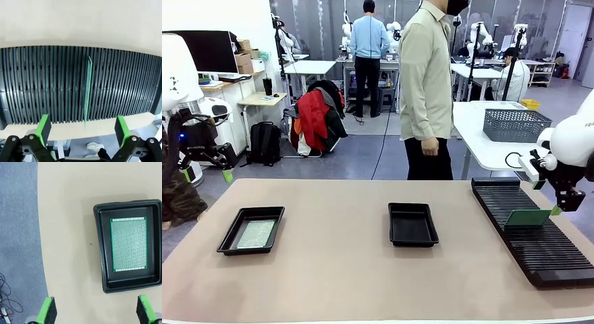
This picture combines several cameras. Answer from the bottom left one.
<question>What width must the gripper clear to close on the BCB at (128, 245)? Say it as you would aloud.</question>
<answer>Eight centimetres.</answer>
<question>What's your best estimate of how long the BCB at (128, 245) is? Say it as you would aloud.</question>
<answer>Twelve centimetres.</answer>
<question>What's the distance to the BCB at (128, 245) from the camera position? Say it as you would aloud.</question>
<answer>Thirty-three centimetres.</answer>
